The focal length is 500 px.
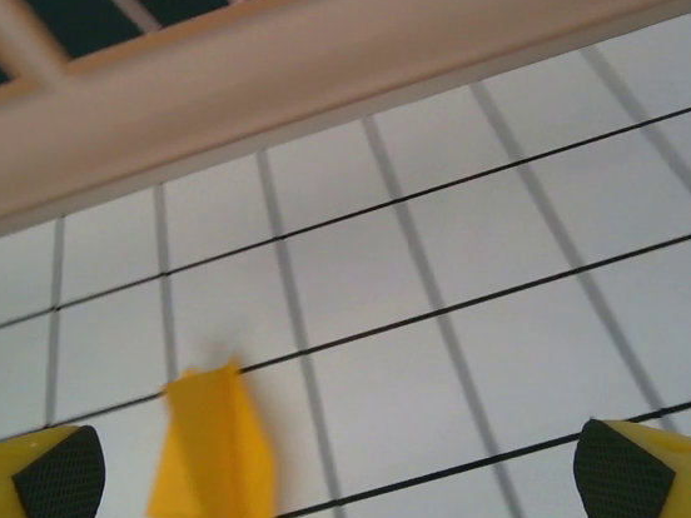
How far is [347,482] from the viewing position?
0.999 ft

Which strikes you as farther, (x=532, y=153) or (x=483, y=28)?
(x=483, y=28)

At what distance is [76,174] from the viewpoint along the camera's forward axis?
1.502 feet

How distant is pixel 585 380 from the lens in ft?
1.019

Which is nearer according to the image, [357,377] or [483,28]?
[357,377]

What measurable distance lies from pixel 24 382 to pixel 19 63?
0.247 m

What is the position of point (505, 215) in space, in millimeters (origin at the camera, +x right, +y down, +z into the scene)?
(120, -32, 376)

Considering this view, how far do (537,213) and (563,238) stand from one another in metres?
0.027

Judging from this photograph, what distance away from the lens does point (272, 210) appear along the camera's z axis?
41.4 centimetres

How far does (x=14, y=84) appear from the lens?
14.90 inches

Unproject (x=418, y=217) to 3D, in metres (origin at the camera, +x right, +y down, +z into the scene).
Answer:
(0.057, -0.032, 0.387)

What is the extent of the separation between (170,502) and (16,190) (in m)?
0.335

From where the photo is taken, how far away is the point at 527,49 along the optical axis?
450 millimetres

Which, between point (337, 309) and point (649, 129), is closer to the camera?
point (337, 309)

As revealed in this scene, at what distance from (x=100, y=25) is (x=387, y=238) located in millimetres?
266

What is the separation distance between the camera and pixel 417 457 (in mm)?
305

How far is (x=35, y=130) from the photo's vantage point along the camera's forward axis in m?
0.414
